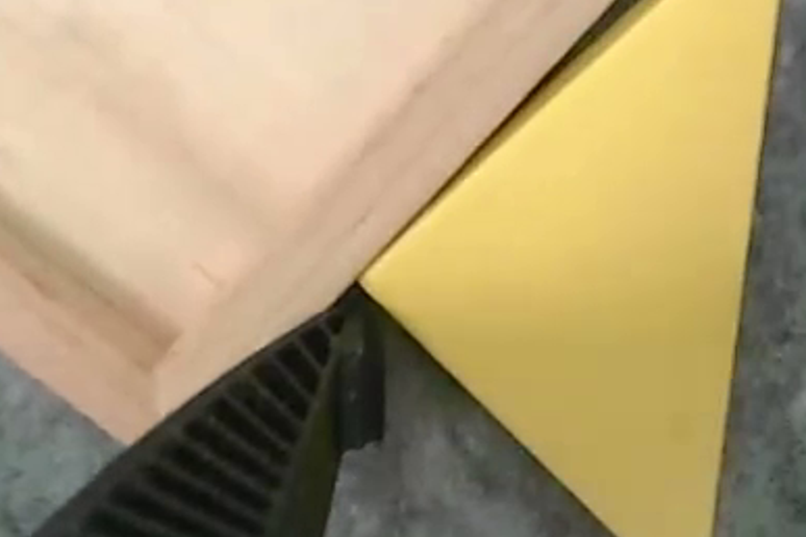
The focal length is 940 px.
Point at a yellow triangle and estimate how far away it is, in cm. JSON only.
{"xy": [571, 273], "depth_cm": 13.2}
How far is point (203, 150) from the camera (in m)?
0.132
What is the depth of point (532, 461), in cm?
14.6
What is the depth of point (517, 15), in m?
0.130
